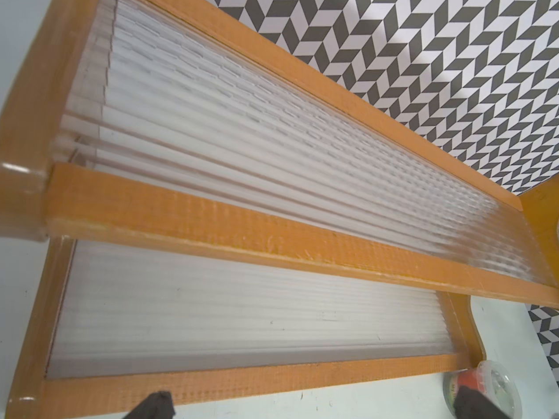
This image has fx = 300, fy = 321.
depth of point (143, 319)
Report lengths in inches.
9 inches
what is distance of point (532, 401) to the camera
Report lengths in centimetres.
47 centimetres
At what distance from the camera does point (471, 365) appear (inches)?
16 inches
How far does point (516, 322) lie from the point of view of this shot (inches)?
23 inches
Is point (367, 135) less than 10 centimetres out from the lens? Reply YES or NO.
NO
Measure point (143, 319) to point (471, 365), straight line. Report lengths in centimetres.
44 centimetres
